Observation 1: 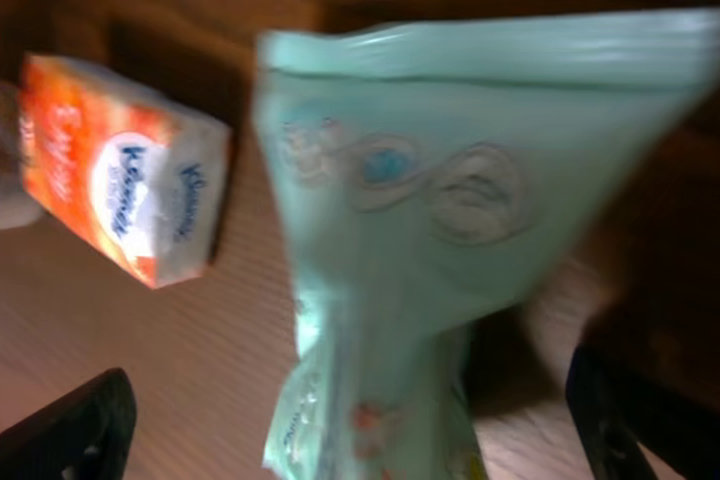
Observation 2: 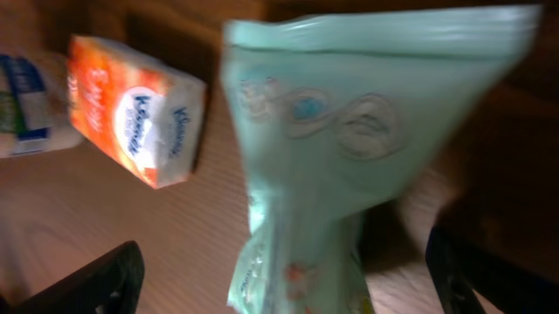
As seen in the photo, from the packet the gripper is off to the right.
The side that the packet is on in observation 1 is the left.
